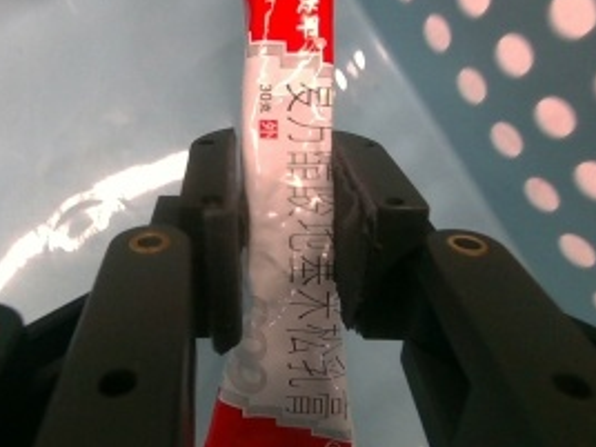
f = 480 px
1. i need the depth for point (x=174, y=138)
It's about 126 millimetres away.
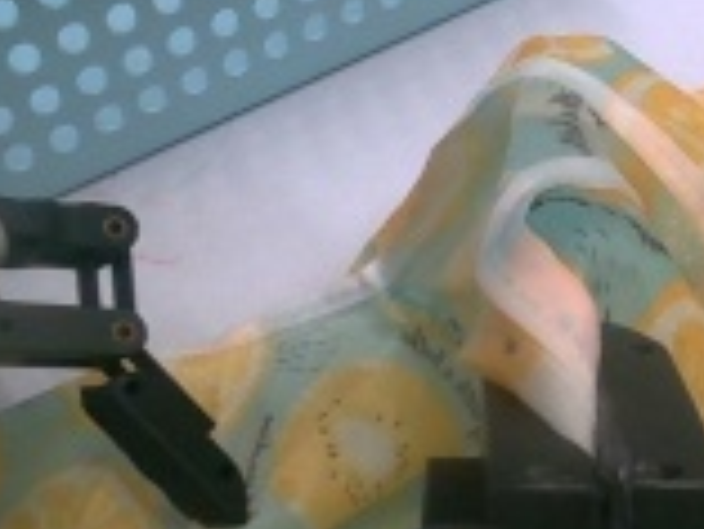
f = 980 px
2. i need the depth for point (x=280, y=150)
It's about 337 millimetres away.
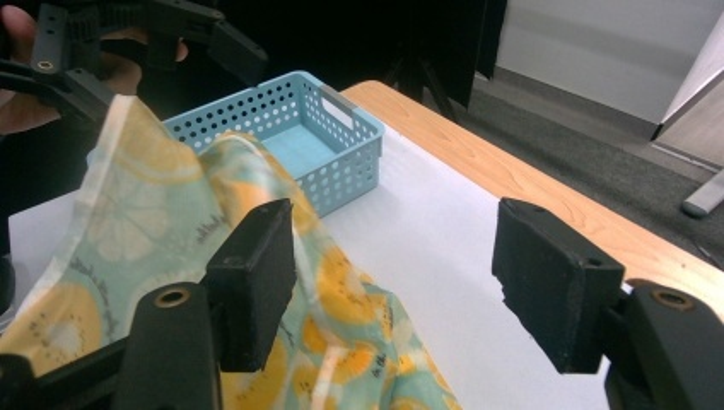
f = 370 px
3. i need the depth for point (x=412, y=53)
It's about 1527 millimetres away.
